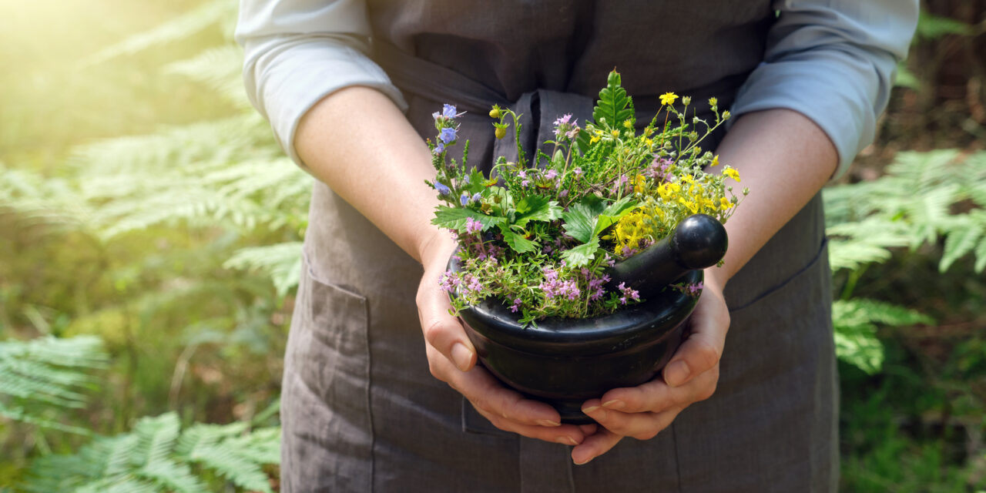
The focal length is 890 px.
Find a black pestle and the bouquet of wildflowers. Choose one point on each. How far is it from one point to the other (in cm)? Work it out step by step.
Black pestle: at (673, 256), depth ~ 57.7 cm
Bouquet of wildflowers: at (574, 204), depth ~ 65.0 cm
Gap across the image ~ 6.9 cm
Depth gap = 65.0 - 57.7 = 7.3 cm
Straight-line distance = sqrt(gap across the image**2 + depth gap**2) = sqrt(6.9**2 + 7.3**2) = 10.0 cm
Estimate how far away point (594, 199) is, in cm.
64.8
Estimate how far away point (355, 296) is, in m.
0.850
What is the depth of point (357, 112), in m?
0.774
